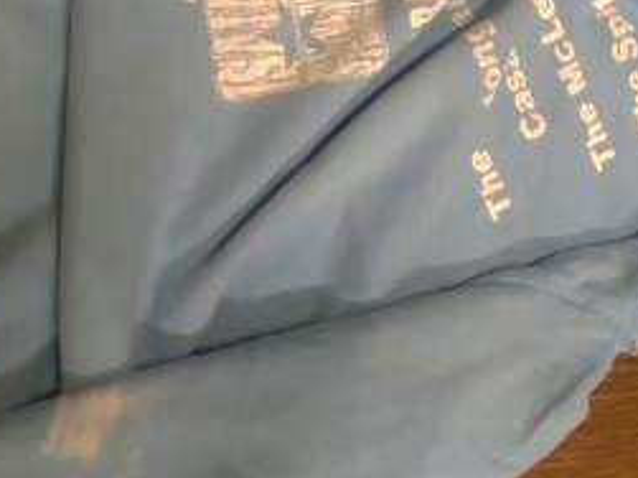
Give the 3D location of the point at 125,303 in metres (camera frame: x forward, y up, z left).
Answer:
(0.232, -0.018, 0.053)

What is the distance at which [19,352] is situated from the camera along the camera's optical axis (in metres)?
0.228

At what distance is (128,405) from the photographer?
227 millimetres

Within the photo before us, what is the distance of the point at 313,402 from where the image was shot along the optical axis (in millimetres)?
243

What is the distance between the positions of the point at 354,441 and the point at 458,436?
0.032m

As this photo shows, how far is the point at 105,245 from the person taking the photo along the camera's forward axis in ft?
0.753

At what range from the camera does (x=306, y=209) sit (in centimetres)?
24.0

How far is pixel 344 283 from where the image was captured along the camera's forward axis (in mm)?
245

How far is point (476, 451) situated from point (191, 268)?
10.3 centimetres

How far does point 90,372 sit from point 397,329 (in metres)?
0.089

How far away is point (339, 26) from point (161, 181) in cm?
6.6

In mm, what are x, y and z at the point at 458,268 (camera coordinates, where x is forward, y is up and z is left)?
(252, -9, -43)

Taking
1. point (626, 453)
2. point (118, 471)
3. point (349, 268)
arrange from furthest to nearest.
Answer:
1. point (626, 453)
2. point (349, 268)
3. point (118, 471)

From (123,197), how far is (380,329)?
3.29 inches

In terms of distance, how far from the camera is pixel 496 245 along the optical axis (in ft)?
0.828

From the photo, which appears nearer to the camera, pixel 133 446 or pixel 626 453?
pixel 133 446

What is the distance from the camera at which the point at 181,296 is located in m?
0.236

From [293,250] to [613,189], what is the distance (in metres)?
0.105

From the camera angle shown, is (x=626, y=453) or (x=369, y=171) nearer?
(x=369, y=171)

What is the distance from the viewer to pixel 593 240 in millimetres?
260

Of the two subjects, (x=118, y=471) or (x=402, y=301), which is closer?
(x=118, y=471)

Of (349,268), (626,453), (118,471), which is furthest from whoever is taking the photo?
(626,453)

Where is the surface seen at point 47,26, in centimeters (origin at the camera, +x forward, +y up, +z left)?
(22.0, 5.5, 7.0)
